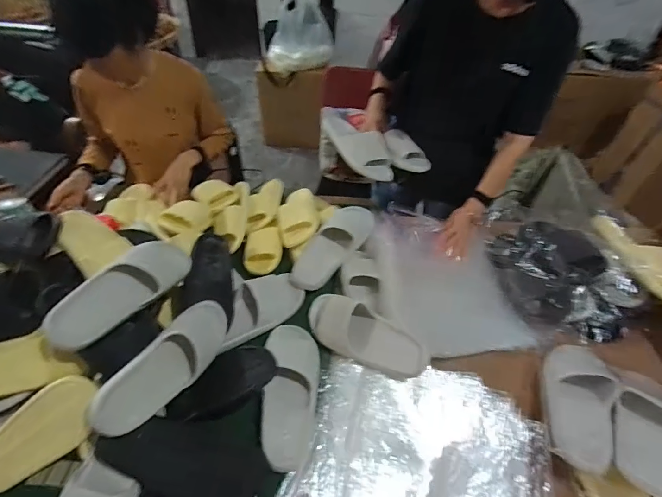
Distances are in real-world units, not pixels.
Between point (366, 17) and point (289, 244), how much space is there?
1778 millimetres

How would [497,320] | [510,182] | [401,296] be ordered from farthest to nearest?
[510,182], [497,320], [401,296]

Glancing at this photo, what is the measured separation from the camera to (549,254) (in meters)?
0.78

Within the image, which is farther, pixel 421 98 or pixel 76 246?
pixel 421 98

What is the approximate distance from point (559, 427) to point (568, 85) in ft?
6.27

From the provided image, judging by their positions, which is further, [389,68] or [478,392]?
[389,68]

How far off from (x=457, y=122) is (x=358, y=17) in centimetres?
142.3

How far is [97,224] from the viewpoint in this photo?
68.2 centimetres

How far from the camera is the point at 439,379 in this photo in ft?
2.28

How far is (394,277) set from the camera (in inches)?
30.86

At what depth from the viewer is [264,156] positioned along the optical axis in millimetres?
2297

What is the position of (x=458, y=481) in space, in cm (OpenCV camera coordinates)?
(21.3, 38.8, 59.0)

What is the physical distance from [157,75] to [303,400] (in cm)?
90.9

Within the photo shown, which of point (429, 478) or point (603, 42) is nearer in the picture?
point (429, 478)

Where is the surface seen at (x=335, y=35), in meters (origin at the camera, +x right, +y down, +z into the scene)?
(0.028, -1.251, 2.080)

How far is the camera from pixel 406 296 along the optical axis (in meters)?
0.76

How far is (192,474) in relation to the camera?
58.4cm

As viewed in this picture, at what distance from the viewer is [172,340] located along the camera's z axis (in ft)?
2.00

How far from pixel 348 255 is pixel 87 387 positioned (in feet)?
1.86

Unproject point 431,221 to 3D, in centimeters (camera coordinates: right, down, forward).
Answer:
(25.7, -6.8, 90.5)

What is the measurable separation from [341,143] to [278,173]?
1527mm

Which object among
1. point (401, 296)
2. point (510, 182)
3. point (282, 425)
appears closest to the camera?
point (282, 425)

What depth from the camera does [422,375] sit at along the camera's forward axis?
0.70m
